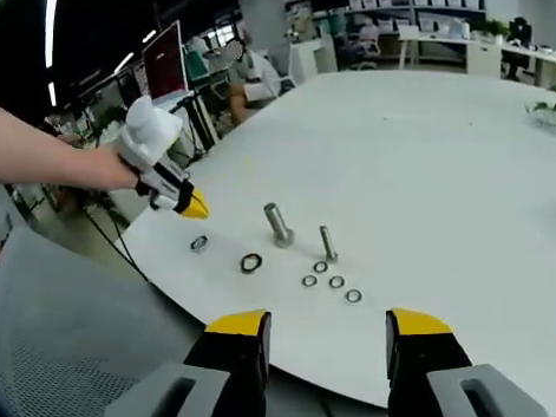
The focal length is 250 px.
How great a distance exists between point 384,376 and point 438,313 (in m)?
0.090

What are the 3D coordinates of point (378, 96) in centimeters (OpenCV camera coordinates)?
(31.6, -36.7, 70.6)

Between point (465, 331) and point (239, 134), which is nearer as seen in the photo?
point (465, 331)

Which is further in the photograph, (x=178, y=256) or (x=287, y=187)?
(x=287, y=187)

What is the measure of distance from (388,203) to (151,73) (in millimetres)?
986

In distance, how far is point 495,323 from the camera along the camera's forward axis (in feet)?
0.553

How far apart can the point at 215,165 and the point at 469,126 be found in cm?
65.1

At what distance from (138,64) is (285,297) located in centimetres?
576.4

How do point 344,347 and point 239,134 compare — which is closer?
point 344,347

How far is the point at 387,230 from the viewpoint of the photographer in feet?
1.045

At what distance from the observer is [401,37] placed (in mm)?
2008

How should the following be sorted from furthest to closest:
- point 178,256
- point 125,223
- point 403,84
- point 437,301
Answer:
point 125,223
point 403,84
point 178,256
point 437,301

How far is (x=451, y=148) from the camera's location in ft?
1.322

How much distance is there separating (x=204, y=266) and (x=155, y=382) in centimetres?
34.0

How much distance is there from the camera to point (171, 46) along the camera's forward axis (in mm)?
632

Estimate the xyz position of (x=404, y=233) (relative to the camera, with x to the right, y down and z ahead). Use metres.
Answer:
(0.169, 0.035, 0.305)

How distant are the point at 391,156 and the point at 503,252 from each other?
0.926 ft

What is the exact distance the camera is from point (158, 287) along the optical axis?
1.242 feet

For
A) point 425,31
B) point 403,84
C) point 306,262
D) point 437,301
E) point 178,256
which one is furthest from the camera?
point 425,31

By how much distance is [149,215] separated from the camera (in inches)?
22.47

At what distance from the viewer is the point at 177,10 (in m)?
3.606

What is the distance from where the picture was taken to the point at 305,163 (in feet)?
1.682

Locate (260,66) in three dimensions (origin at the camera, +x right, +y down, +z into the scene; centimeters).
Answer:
(-22.3, -141.1, 222.2)
